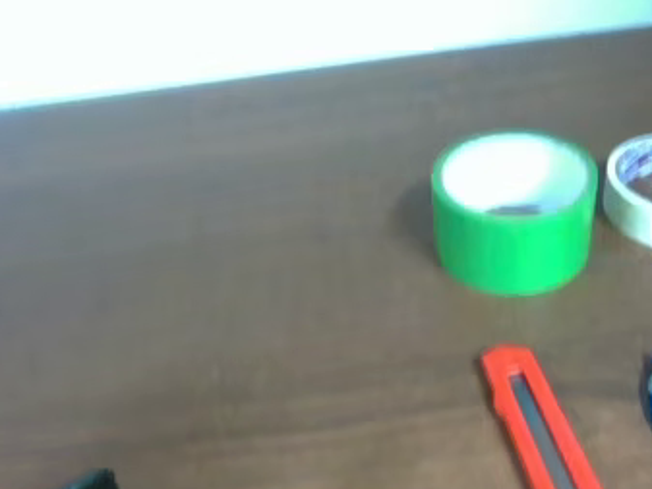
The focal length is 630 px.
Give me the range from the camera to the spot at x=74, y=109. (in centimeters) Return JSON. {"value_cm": 60.8}
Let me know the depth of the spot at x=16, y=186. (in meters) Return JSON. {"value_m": 0.508}
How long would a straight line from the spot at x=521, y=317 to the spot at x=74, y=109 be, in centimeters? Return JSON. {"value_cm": 46.4}
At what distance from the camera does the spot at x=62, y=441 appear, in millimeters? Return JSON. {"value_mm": 307}
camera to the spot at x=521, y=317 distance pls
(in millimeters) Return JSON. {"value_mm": 312}
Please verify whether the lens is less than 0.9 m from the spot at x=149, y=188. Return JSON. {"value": true}
